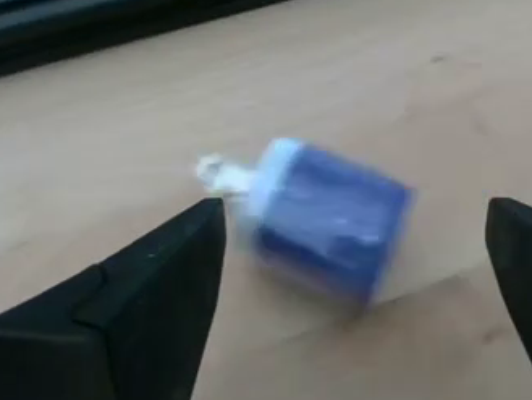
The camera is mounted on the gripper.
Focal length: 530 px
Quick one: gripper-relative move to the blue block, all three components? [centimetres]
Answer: 0.5 cm left, 0.1 cm down, 0.0 cm back
